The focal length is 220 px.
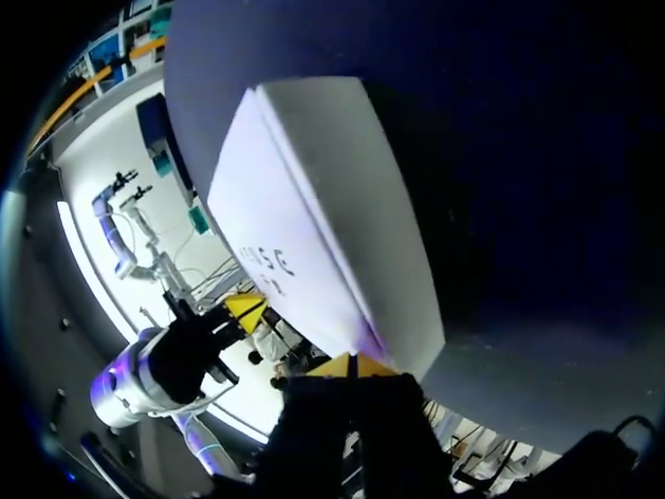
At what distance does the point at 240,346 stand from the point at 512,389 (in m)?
3.489

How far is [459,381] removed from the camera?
116mm

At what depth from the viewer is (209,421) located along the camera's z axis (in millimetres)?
2233

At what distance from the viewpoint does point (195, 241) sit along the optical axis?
2.566m

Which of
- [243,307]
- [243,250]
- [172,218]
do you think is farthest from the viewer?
[172,218]

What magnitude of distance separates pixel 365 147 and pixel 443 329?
0.321 feet

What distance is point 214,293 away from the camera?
5.223ft

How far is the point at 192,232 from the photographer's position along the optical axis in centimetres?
252.7

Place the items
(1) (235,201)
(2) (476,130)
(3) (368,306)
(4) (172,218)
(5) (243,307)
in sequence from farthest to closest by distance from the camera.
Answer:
1. (4) (172,218)
2. (5) (243,307)
3. (1) (235,201)
4. (3) (368,306)
5. (2) (476,130)

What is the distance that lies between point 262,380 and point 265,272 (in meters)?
3.657

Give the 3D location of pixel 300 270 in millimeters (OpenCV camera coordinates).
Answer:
(-14, 9, 97)

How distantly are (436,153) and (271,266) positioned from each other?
0.111 meters

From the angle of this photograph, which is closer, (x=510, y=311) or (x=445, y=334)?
(x=510, y=311)

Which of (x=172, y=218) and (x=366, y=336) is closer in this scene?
(x=366, y=336)

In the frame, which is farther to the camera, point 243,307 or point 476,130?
point 243,307

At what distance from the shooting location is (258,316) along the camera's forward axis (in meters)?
0.218

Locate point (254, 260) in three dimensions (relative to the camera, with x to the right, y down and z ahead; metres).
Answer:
(-0.062, 0.008, 0.167)

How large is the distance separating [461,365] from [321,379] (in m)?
0.093

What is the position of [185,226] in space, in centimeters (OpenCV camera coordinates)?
(-194.1, -33.4, 245.1)

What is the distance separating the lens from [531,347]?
60 millimetres

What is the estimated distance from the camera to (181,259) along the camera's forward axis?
8.134ft

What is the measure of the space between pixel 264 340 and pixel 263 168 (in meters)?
2.686

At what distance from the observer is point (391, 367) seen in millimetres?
88
